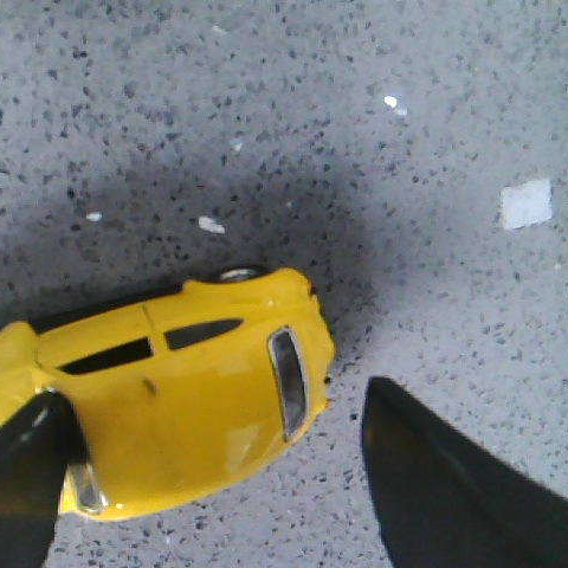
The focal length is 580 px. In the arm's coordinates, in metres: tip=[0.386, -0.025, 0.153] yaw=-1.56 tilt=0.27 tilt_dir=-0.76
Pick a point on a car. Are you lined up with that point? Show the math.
Car: at (194, 381)
Going straight down, the gripper lands at: (223, 430)
Error right in the image ≈ -0.005 m
Error up in the image ≈ 0.010 m
Image right, in the arm's axes = (cos(yaw), sin(yaw)) = (cos(-1.56), sin(-1.56)) = (0.011, -1.000)
Image up, in the arm's axes = (-sin(yaw), cos(yaw)) = (1.000, 0.011)
Move = error right × image right + error up × image up = -0.005 × (0.011, -1.000) + 0.010 × (1.000, 0.011) = (0.010, 0.005) m
New position = tip + move = (0.386, -0.025) + (0.010, 0.005) = (0.396, -0.020) m
Distance to move = √(0.010² + 0.005²) = 0.011 m
Lined up (within 0.02 m)? 0.011 < 0.02, so yes
